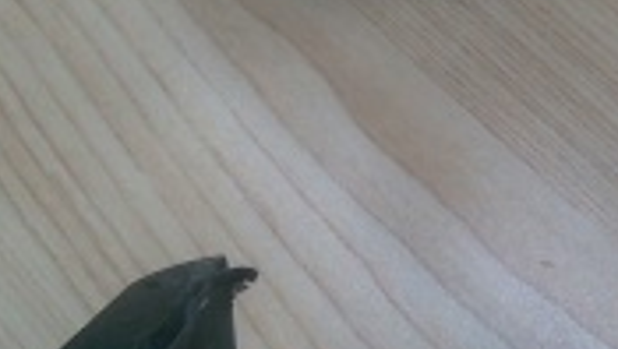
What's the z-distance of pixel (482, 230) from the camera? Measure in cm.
14.8
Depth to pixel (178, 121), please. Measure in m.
0.173
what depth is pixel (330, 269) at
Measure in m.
0.151
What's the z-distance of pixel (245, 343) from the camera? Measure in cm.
14.7
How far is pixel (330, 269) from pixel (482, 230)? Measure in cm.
3.1
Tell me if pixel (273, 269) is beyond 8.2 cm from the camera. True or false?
true
